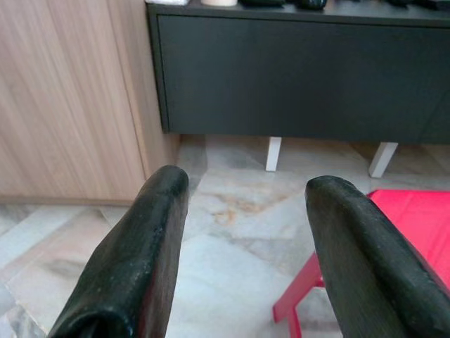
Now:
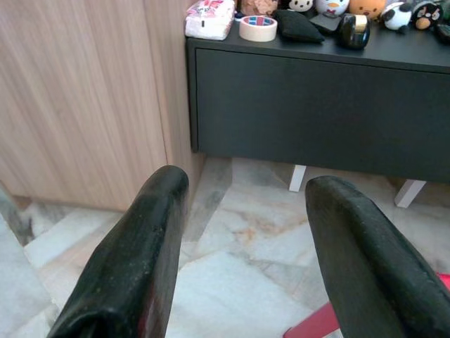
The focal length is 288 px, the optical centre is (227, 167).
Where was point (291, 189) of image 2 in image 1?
[268, 168]
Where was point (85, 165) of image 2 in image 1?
[47, 149]
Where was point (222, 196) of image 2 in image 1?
[199, 181]
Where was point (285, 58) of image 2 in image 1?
[248, 21]
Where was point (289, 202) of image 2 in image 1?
[267, 181]
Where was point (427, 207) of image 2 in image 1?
[400, 175]
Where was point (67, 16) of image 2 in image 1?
out of view
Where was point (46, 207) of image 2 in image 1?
[6, 207]
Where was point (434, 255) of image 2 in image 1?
hidden
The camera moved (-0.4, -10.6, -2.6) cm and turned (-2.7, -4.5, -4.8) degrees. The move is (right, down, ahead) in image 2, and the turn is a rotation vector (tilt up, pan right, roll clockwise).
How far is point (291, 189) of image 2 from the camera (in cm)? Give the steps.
In image 1: (268, 168)
Lens distortion: small
Without the rotation = (268, 168) rotated by (2.7, 4.5, 4.8) degrees = (292, 159)
Shift in y = 159 - 189 = -30 px
Pixels from centre = 159 - 167 = -8 px
Depth = (focal length * move down - pixels from centre * move ahead) / shift = (288 * (-10.6) - (-8) * (-2.6)) / (-30) = (-3052.8 - 20.8) / (-30) = -3073.6 / (-30) = 102.5 cm
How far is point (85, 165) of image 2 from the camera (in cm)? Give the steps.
In image 1: (47, 149)
Lens distortion: small
Without the rotation = (47, 149) rotated by (2.7, 4.5, 4.8) degrees = (79, 123)
Shift in y = 123 - 165 = -42 px
Pixels from centre = 123 - 167 = -44 px
Depth = (focal length * move down - pixels from centre * move ahead) / shift = (288 * (-10.6) - (-44) * (-2.6)) / (-42) = (-3052.8 - 114.4) / (-42) = -3167.2 / (-42) = 75.4 cm
